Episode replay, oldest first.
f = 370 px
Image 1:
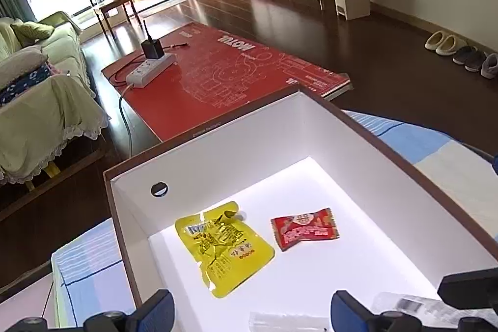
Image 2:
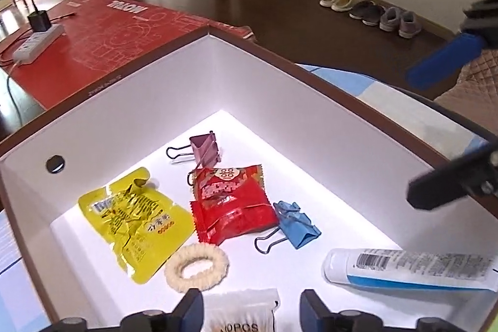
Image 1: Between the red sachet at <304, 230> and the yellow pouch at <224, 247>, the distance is 9 cm.
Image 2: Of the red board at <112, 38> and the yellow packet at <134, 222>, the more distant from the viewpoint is the red board.
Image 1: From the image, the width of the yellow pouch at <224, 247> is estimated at 7 cm.
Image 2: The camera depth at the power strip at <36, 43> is 74 cm.
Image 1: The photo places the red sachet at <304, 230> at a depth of 39 cm.
